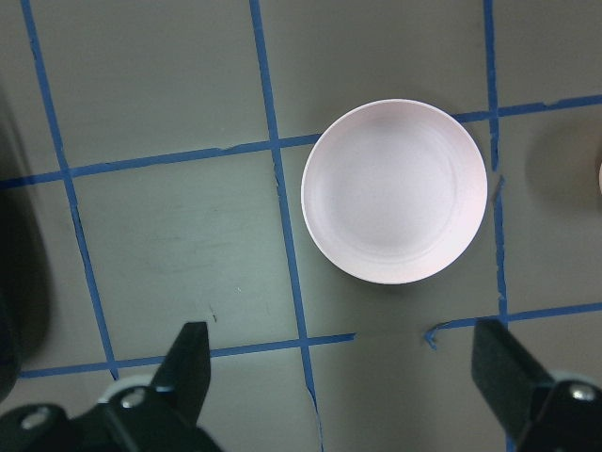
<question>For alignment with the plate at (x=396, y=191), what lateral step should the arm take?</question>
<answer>3.1 inches to the right</answer>
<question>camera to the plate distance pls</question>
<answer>19.2 inches</answer>
